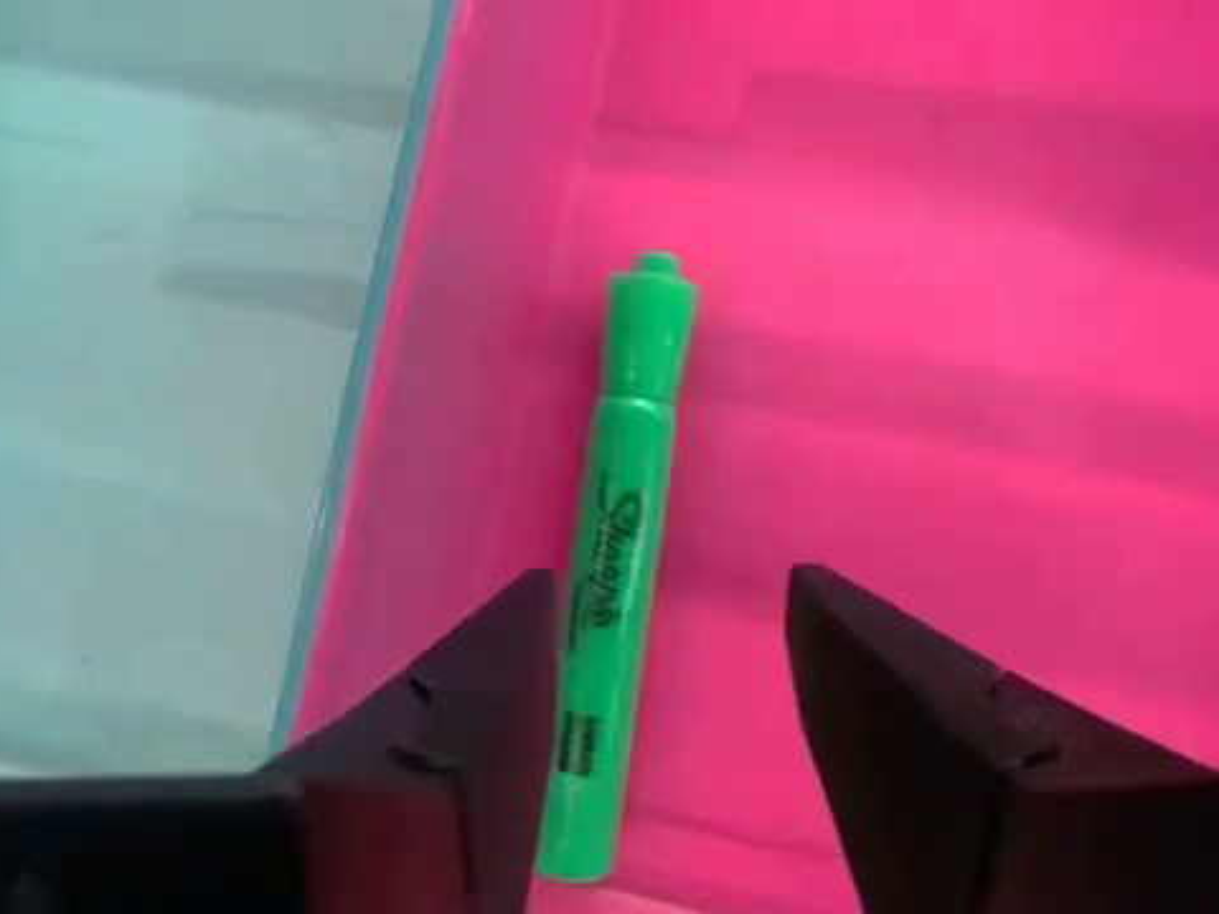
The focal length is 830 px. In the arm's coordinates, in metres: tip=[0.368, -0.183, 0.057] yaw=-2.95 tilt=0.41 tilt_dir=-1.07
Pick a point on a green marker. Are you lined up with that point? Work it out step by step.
Green marker: at (610, 564)
Where the gripper would land: (692, 559)
Gap right in the image ≈ -0.014 m
Gap up in the image ≈ 0.001 m
Image right, in the arm's axes = (cos(yaw), sin(yaw)) = (cos(-2.95), sin(-2.95)) = (-0.982, -0.190)
Image up, in the arm's axes = (-sin(yaw), cos(yaw)) = (0.190, -0.982)
Move = gap right × image right + gap up × image up = -0.014 × (-0.982, -0.190) + 0.001 × (0.190, -0.982) = (0.014, 0.002) m
New position = tip + move = (0.368, -0.183) + (0.014, 0.002) = (0.382, -0.181) m
Distance to move = √(0.014² + 0.002²) = 0.014 m
Lined up (within 0.02 m)? 0.014 < 0.02, so yes
